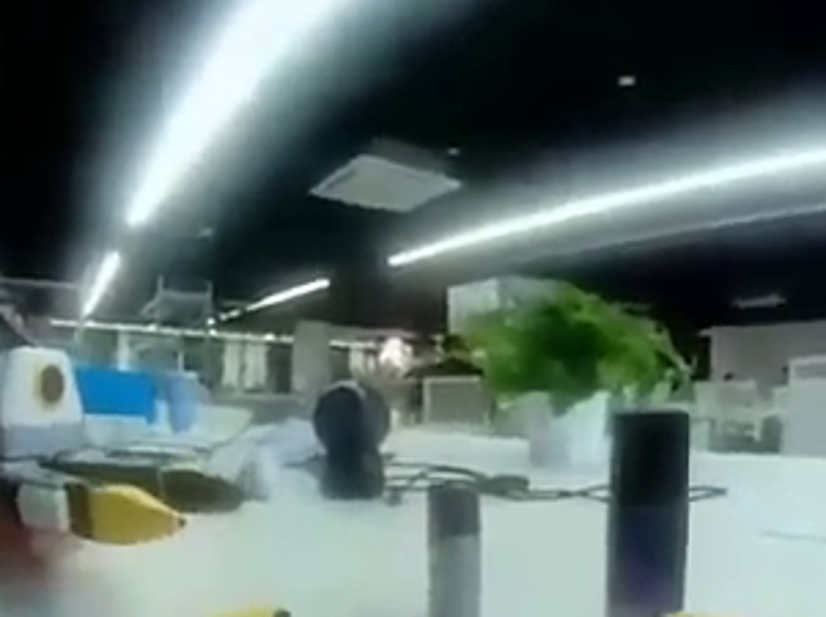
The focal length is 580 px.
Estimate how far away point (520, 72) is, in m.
3.059
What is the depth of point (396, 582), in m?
0.364
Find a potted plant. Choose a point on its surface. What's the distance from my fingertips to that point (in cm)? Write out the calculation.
Where the fingertips would meet: pixel (544, 582), depth ≈ 12.8 cm
Potted plant: pixel (558, 352), depth ≈ 94.6 cm
Ahead = object depth - fingertip depth = 94.6 - 12.8 = 81.8 cm
Right of the fingertips ≈ 9.1 cm
Down from the fingertips ≈ -4.4 cm
Total distance = sqrt(ahead^2 + right^2 + down^2) = sqrt(81.8^2 + 9.1^2 + (-4.4)^2) = 82.4 cm
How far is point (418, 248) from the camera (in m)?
5.297
